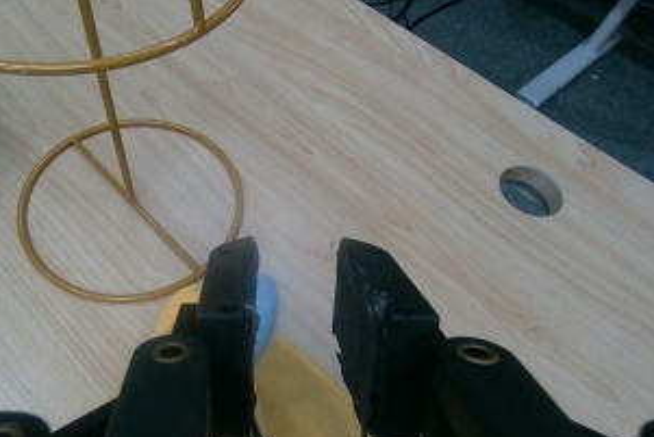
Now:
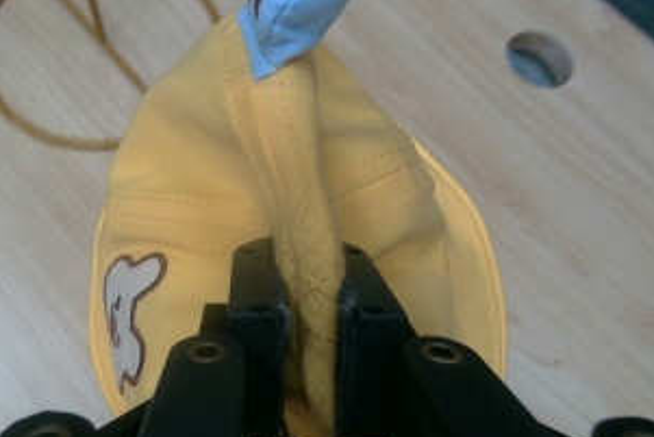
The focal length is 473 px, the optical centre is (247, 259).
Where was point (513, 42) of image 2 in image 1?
[503, 175]
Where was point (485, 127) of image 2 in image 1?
[491, 257]
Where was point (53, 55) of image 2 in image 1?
[87, 216]
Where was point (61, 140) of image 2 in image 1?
[96, 295]
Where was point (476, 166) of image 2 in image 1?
[489, 295]
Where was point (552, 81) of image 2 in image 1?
[546, 209]
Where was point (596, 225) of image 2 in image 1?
[615, 346]
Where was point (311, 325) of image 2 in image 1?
moved
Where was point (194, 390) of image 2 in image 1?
on the gripper
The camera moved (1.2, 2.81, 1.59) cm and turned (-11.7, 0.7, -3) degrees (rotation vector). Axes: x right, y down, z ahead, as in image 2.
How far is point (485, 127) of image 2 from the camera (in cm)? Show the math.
Match in image 1: (491, 257)
Lens distortion: small
Without the rotation = (491, 257) rotated by (11.7, -0.7, 3) degrees = (491, 172)
Shift in y = 172 - 127 = 45 px
Pixels from centre = 172 - 259 = -87 px
Depth = (focal length · move down - pixels from centre · move ahead) / shift = (473 · 2.81 - (-87) · 1.59) / 45 = (1329.13 - (-138.33)) / 45 = 1467.46 / 45 = 32.6 cm
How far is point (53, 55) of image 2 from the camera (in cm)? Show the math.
Match in image 1: (87, 216)
Lens distortion: small
Without the rotation = (87, 216) rotated by (11.7, -0.7, 3) degrees = (79, 106)
Shift in y = 106 - 55 = 51 px
Pixels from centre = 106 - 259 = -153 px
Depth = (focal length · move down - pixels from centre · move ahead) / shift = (473 · 2.81 - (-153) · 1.59) / 51 = (1329.13 - (-243.27)) / 51 = 1572.4 / 51 = 30.8 cm
